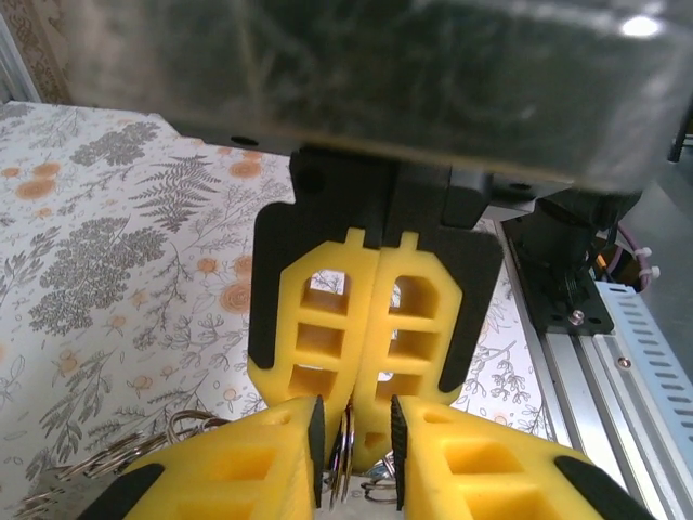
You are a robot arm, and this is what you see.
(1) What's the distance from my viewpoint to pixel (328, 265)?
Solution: 0.088 m
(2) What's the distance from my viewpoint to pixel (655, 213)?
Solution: 0.521 m
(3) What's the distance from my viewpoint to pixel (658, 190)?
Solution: 0.562 m
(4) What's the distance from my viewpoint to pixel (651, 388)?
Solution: 0.339 m
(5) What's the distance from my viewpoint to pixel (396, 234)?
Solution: 0.086 m
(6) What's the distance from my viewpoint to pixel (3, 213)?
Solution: 0.448 m
